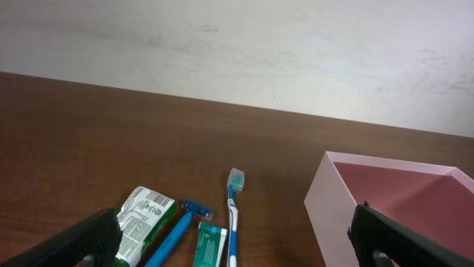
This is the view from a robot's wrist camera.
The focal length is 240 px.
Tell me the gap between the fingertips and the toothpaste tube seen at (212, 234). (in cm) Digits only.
19.6
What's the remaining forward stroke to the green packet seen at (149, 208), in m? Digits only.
0.129
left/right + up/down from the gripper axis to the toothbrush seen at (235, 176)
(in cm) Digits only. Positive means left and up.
[0.3, -14.4]
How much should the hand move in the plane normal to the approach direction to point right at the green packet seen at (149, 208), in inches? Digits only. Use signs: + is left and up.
[3.8, -4.6]
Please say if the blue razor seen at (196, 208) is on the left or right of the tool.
left
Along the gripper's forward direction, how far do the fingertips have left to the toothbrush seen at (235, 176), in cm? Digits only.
22.4
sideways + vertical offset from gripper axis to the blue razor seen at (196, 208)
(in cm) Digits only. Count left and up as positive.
[5.1, -14.4]
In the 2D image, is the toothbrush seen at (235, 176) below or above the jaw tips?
above
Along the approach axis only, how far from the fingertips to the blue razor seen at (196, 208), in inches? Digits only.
6.2
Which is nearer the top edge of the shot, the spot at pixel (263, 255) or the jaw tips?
the jaw tips
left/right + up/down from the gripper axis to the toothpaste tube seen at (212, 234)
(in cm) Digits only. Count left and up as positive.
[2.8, -15.0]
